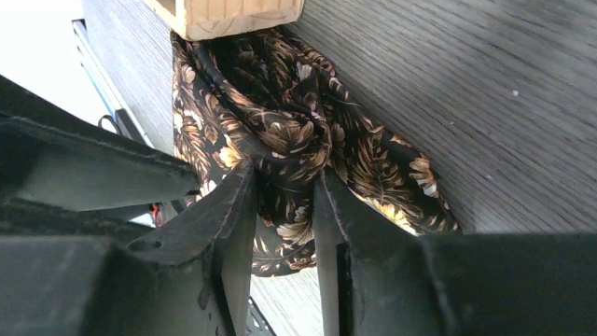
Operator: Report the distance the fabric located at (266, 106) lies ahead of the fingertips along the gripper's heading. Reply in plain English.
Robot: The along-axis distance from the fingertips to the fabric located at (266, 106) works out to 0.01 metres.
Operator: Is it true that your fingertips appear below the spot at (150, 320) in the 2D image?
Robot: No.
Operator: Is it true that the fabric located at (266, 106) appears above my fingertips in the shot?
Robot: Yes.
